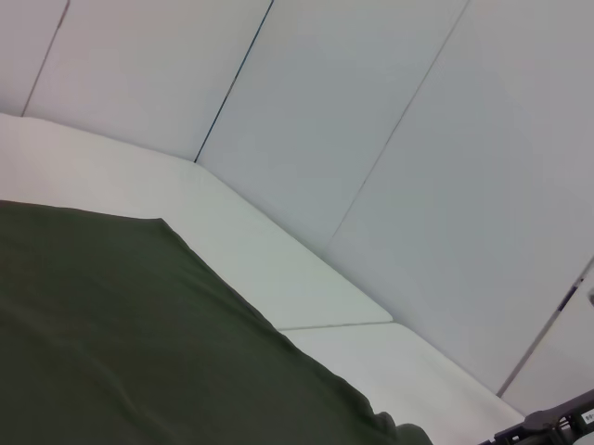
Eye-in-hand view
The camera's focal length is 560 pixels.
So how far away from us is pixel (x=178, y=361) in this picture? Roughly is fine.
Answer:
Approximately 20 inches.
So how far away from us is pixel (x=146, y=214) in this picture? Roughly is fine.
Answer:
Approximately 31 inches.
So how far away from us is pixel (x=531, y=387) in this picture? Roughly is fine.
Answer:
Approximately 33 inches.
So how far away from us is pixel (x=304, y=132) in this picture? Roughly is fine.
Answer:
Approximately 43 inches.
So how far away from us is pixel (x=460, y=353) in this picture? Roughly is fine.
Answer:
Approximately 36 inches.
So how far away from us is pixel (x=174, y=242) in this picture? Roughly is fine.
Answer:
Approximately 29 inches.
